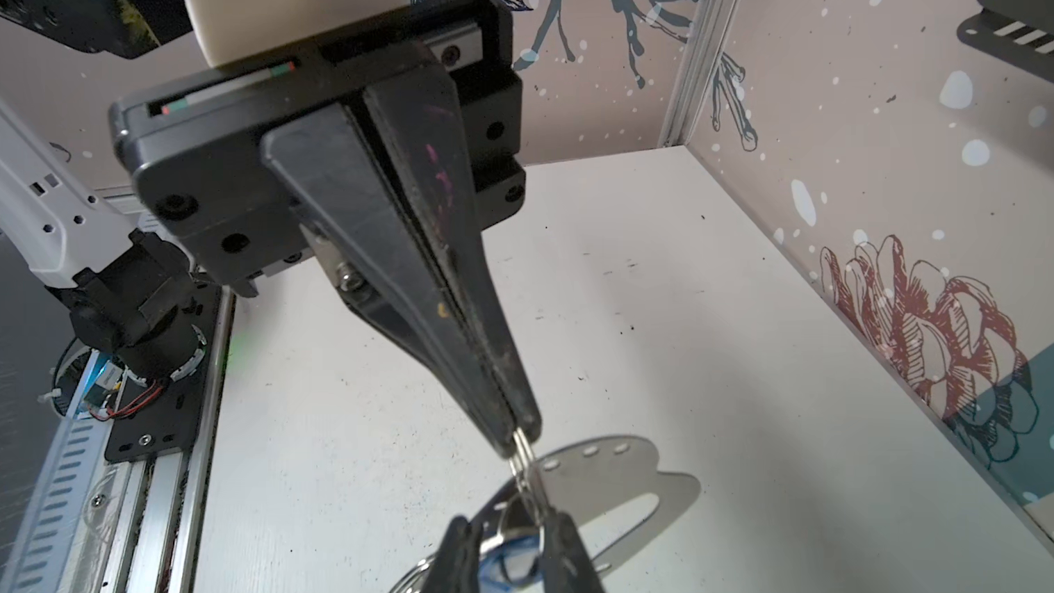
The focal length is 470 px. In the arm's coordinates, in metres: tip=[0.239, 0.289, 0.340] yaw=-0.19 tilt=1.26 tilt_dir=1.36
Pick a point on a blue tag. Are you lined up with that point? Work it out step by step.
Blue tag: at (509, 564)
Spot straight below the gripper: (503, 548)
Gap right in the picture ≈ 0.001 m
Gap up in the picture ≈ -0.002 m
Picture right, in the arm's axes = (cos(yaw), sin(yaw)) = (cos(-0.19), sin(-0.19)) = (0.982, -0.189)
Picture up, in the arm's axes = (-sin(yaw), cos(yaw)) = (0.189, 0.982)
Move = gap right · picture right + gap up · picture up = 0.001 · (0.982, -0.189) + (-0.002) · (0.189, 0.982) = (0.001, -0.002) m
New position = tip + move = (0.239, 0.289) + (0.001, -0.002) = (0.240, 0.287) m
Distance to move = √(0.001² + (-0.002)²) = 0.002 m
Lined up (within 0.02 m)? 0.002 < 0.02, so yes
